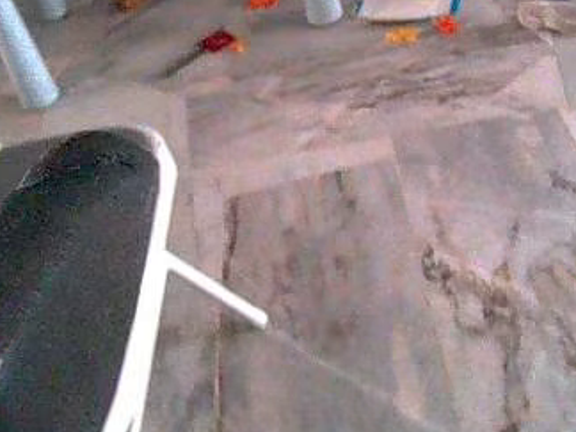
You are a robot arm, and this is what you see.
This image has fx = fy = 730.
The camera's distance to the surface at (575, 232) comes out to 109.7 cm.
Measured from the camera, the surface at (276, 299) is 113.1 cm away.
From where the picture was taken, the surface at (217, 368) is about 107.1 cm away.
The distance from the camera to the surface at (240, 322) is 111.6 cm.
From the viewpoint of this photo, the surface at (256, 294) is 114.8 cm away.
The distance from the camera to the surface at (347, 192) is 125.9 cm.
The estimated depth of the surface at (400, 203) from the camera is 121.5 cm.
In the real scene, the surface at (347, 192) and the surface at (240, 322) are separated by 29.8 cm, point to point.
